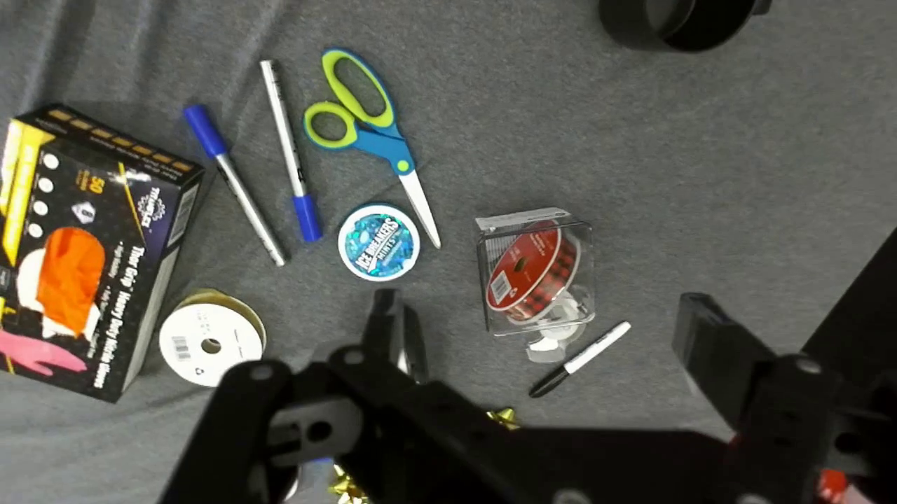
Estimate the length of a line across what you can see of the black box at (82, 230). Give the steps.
True size ≈ 25.0 cm
Endpoints: (38, 380), (113, 128)
Size in the image = √((113 − 38)² + (380 − 128)²) = 263 px
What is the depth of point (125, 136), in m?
0.453
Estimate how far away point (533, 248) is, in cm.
46.1
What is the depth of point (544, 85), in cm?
46.9
